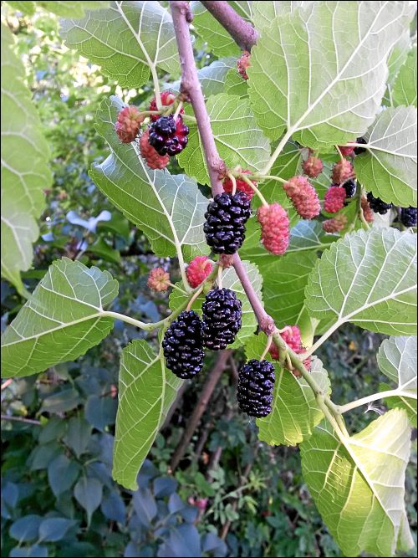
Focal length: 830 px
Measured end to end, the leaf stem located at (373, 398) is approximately 0.030 m.
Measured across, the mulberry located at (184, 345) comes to 0.014 m.
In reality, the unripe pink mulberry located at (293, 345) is 0.012 m wide.
